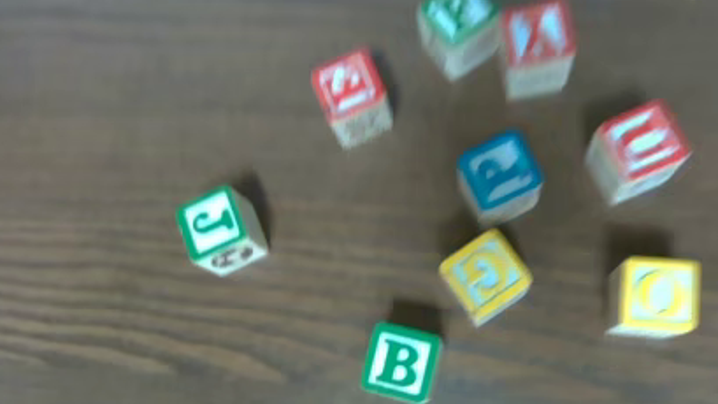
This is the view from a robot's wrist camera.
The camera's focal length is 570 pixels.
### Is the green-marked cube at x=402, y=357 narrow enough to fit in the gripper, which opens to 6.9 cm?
yes

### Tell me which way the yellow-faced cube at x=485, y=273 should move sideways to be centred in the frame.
left

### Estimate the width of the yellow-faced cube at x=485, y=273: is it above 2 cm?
yes

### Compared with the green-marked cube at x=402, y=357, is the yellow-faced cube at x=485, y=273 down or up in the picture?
up

